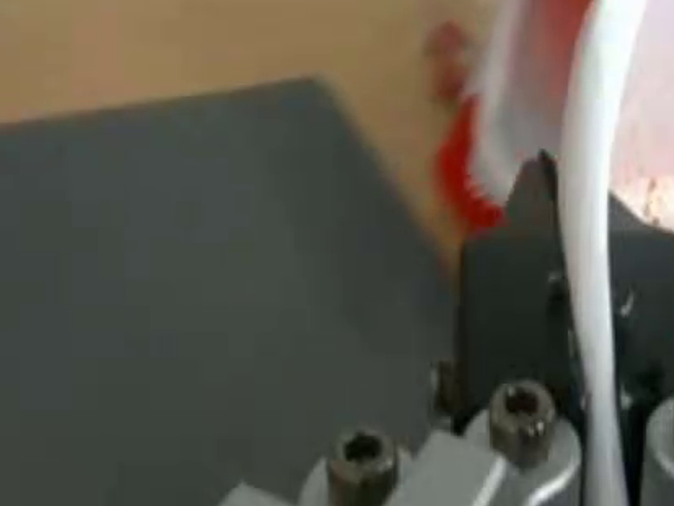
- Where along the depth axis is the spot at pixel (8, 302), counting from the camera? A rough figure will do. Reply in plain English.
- 44 centimetres.
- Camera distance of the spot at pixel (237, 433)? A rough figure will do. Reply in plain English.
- About 44 centimetres.
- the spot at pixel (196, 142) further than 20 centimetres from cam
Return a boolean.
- true
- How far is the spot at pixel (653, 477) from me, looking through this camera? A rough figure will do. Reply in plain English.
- That's 9 centimetres.
